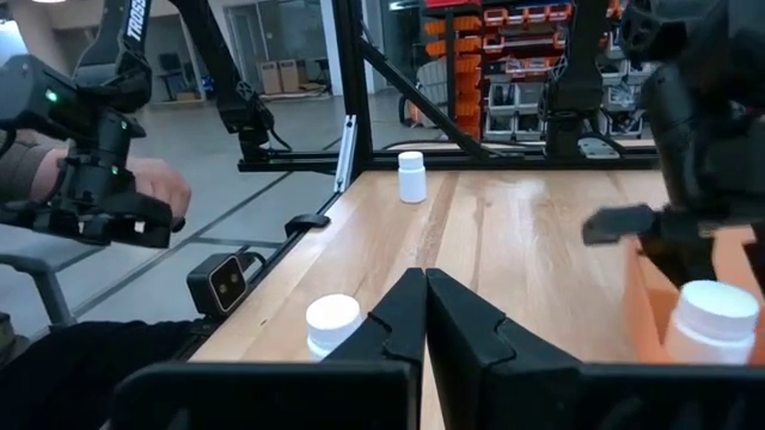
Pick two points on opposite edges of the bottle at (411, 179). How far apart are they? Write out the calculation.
Actual span ≈ 7.4 cm
Opposite edges: (410, 151), (413, 201)
Span in the image = √((413 - 410)² + (201 - 151)²) = 50 px
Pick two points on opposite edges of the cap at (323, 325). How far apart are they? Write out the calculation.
Actual span ≈ 3.8 cm
Opposite edges: (309, 340), (351, 298)
Span in the image = √((351 - 309)² + (340 - 298)²) = 59 px
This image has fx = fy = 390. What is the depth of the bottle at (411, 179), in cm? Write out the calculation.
Depth = focal length · actual span / span in the image = 390 · 7.4 / 50 = 57.7 cm
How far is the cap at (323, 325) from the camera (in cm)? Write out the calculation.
Depth = focal length · actual span / span in the image = 390 · 3.8 / 59 = 25.1 cm
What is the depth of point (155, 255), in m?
2.23
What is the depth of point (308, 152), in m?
0.81
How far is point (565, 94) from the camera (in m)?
0.60
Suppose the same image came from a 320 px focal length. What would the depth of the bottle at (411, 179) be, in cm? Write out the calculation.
Depth = focal length · actual span / span in the image = 320 · 7.4 / 50 = 47.4 cm
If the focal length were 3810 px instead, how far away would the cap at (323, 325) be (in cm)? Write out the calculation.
Depth = focal length · actual span / span in the image = 3810 · 3.8 / 59 = 245.4 cm
